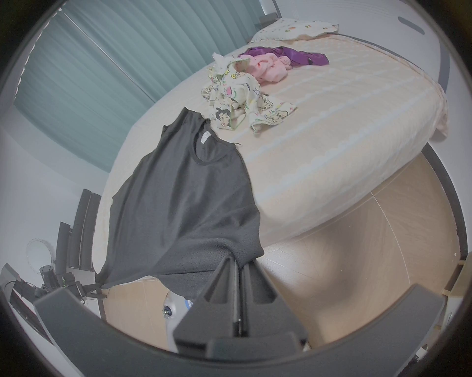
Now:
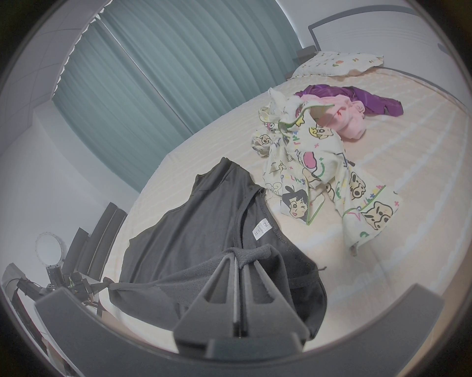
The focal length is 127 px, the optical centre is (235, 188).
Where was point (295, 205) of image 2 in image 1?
[222, 117]
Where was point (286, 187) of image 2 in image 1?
[216, 108]
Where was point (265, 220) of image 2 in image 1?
[207, 131]
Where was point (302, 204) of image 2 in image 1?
[226, 116]
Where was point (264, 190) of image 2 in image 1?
[209, 119]
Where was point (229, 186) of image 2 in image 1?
[187, 125]
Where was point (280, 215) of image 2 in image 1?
[217, 129]
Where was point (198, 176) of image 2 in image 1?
[164, 126]
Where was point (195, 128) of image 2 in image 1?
[157, 96]
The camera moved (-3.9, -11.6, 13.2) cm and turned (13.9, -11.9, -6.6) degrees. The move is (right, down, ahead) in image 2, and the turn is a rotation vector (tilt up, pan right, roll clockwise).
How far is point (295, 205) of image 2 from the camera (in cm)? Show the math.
Match in image 1: (222, 117)
Lens distortion: too large to triangulate
Estimated depth ≈ 16.7 cm
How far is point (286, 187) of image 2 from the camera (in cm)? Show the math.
Match in image 1: (216, 108)
Lens distortion: too large to triangulate
Estimated depth ≈ 17.2 cm
